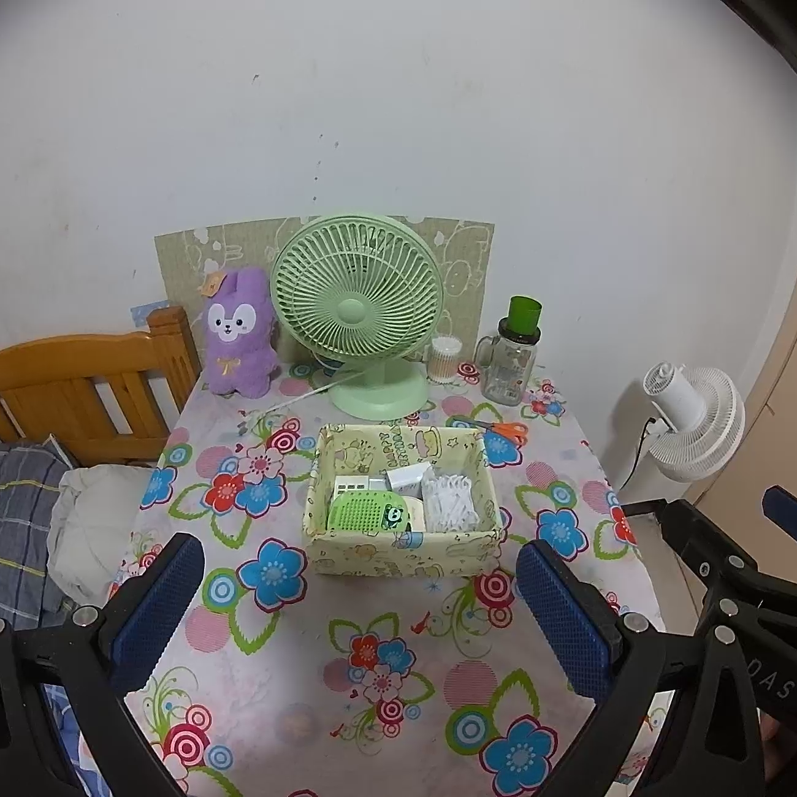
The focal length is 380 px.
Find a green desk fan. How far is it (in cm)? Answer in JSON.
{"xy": [354, 283], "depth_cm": 40.4}
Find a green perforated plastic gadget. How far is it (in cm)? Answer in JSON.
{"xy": [358, 510], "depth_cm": 42.6}
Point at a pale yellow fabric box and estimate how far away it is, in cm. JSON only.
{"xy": [351, 449], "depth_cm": 47.2}
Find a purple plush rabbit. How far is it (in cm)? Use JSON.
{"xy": [242, 361], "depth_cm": 60.6}
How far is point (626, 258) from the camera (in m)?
0.561
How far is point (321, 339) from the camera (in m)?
0.477
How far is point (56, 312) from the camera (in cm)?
60.7
